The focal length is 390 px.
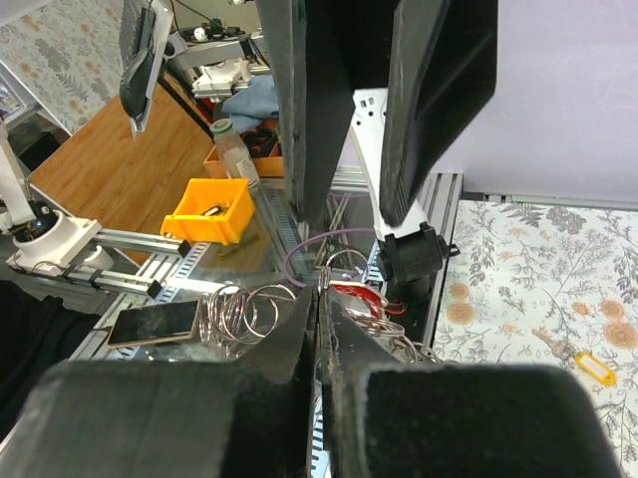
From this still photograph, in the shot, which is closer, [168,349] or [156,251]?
[168,349]

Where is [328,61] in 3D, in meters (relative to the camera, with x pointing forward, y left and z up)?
(0.147, -0.002, 0.069)

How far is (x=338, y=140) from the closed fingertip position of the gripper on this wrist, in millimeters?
63

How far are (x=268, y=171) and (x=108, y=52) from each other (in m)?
1.773

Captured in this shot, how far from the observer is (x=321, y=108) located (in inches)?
5.71

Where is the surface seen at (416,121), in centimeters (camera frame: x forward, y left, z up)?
(12.3, -3.0, 3.8)

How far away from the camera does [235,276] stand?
28.77 inches

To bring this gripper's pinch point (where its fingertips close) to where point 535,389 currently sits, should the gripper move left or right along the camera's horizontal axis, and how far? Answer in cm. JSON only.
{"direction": "right", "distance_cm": 1.9}

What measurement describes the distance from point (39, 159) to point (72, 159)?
39.3 cm

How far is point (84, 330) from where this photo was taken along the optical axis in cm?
81.8

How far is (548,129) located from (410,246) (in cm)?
37.1

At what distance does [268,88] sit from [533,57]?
0.643 meters

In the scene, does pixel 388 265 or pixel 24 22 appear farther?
pixel 24 22

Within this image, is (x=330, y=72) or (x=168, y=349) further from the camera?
(x=168, y=349)

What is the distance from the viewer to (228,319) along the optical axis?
65.4 centimetres

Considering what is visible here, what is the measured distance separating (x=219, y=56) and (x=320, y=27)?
0.675 meters

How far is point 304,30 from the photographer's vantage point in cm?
12.9

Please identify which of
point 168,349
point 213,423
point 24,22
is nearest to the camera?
point 213,423

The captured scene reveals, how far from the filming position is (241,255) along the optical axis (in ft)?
2.513

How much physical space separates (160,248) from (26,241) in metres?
0.279

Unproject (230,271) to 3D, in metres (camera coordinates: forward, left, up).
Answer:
(0.744, 0.175, -0.053)

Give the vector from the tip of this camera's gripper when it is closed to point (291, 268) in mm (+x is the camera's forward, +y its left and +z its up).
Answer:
(564, 56, -27)

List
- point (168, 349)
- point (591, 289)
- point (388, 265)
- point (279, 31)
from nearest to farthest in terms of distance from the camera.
point (279, 31)
point (388, 265)
point (591, 289)
point (168, 349)

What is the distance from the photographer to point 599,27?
53.5 cm

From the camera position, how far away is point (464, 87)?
15.2cm

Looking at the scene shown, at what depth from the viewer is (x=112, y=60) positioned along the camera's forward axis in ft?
6.837

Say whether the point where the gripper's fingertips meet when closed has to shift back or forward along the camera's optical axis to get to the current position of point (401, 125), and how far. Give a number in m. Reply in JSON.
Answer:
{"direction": "back", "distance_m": 0.031}
